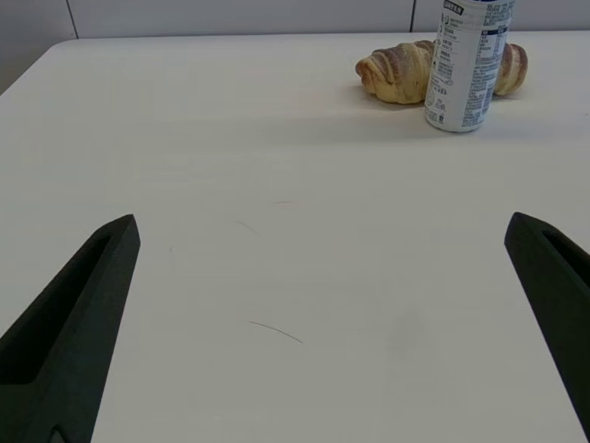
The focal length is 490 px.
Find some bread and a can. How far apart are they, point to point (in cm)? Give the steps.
Bread: at (394, 69), depth ≈ 41.1 cm
Can: at (482, 48), depth ≈ 34.7 cm
Gap across the image ≈ 5.0 cm
Depth gap = 41.1 - 34.7 = 6.4 cm
Straight-line distance = √(gap across the image² + depth gap²) = √(5.0² + 6.4²) = 8.1 cm
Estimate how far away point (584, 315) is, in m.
0.089
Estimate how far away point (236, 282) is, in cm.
27.4
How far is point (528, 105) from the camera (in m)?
0.433
